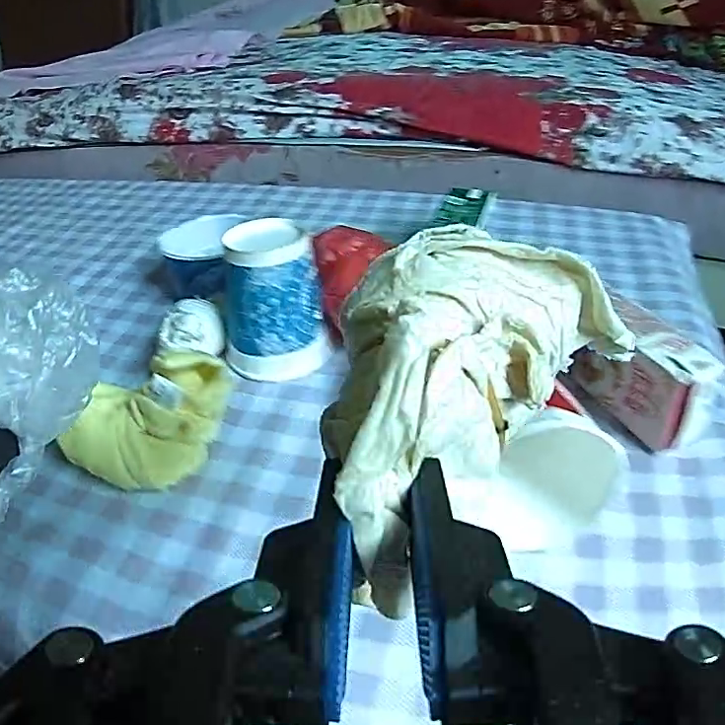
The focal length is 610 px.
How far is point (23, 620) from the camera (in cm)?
22.7
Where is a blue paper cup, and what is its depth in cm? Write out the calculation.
Position in the image: (269, 300)
Edges: (268, 217), (276, 380)
Span in pixels = sqrt((276 - 268)**2 + (380 - 217)**2) = 163 px
Real span ~ 10.3 cm
Depth = focal length * real span / span in pixels = 610 * 10.3 / 163 = 38.5 cm
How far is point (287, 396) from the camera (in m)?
0.362
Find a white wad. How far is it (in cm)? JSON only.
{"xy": [192, 327], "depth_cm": 35.3}
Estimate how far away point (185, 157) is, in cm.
74.9
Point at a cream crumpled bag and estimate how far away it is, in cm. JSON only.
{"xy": [456, 353], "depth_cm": 13.0}
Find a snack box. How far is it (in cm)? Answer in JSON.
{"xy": [649, 384], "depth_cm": 29.6}
